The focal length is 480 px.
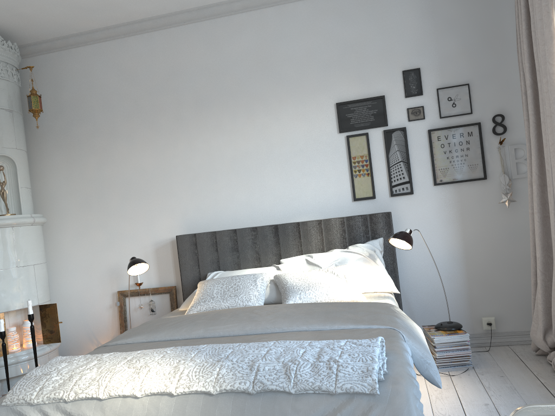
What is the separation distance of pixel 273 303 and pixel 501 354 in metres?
1.60

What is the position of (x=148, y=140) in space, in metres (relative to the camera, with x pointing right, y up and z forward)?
(-1.08, 0.64, 4.02)

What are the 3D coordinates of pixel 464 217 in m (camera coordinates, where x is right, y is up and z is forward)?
(1.37, 0.00, 3.52)

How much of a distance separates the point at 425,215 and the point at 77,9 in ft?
9.91

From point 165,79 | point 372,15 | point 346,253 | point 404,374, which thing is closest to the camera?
point 404,374

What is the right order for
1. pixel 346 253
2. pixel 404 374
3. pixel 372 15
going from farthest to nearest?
pixel 372 15 → pixel 346 253 → pixel 404 374

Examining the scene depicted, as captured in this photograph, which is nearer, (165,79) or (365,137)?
(365,137)

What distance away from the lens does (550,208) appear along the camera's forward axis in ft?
9.39

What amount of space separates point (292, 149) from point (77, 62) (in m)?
2.04

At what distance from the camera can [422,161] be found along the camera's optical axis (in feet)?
11.7

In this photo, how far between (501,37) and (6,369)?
13.8ft

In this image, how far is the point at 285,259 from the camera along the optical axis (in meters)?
3.63

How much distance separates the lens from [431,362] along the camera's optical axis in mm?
2238

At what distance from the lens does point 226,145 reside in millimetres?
3879

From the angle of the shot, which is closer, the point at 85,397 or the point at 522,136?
the point at 85,397

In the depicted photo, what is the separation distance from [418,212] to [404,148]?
49cm

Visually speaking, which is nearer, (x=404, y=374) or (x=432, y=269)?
(x=404, y=374)

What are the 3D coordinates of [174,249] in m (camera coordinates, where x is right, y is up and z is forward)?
(-0.85, -0.28, 4.00)

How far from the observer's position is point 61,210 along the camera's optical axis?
166 inches

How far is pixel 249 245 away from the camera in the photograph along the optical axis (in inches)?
145

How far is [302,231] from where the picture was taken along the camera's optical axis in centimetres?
361

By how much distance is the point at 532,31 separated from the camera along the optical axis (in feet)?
9.48

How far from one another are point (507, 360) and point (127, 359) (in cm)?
246
